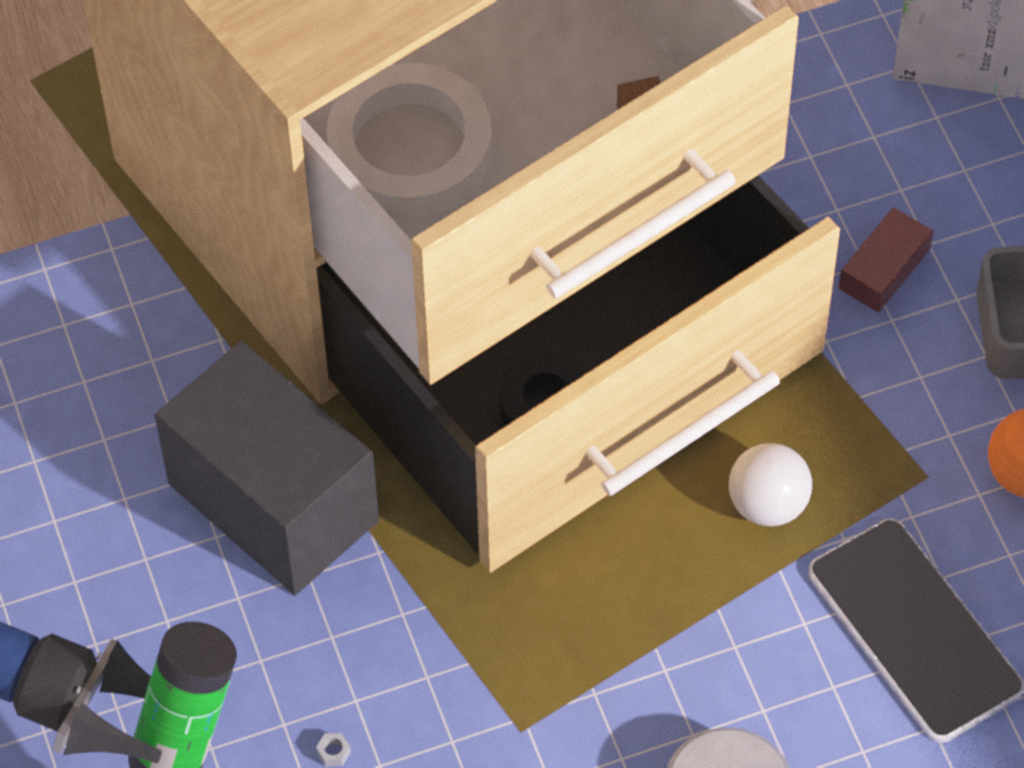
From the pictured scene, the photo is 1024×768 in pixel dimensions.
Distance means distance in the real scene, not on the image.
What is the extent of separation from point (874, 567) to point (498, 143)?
1.269 ft

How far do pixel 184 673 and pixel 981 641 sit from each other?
56.0cm

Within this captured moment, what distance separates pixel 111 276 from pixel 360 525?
11.26 inches

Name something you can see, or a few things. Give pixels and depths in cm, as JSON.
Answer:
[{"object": "box", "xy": [268, 467], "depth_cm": 224.5}, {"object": "block", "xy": [885, 259], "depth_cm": 241.2}]

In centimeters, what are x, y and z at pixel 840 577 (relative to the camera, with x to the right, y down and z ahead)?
(22.4, 13.2, 230.0)

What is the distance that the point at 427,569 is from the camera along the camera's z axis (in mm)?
2315

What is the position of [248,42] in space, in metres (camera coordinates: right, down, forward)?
(-0.166, -0.215, 2.117)

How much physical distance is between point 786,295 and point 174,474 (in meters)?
0.438

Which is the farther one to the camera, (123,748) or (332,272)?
(332,272)

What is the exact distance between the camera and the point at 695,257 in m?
2.431

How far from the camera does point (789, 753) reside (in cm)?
224.1

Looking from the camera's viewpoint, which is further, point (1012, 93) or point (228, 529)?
point (1012, 93)

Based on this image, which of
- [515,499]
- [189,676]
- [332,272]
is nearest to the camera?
[189,676]

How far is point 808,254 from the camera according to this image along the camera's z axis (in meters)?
2.255

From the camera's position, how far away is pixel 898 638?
2275mm

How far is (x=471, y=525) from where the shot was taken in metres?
2.285

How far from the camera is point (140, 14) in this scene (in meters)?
2.232

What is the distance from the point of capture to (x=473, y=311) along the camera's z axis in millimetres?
2146
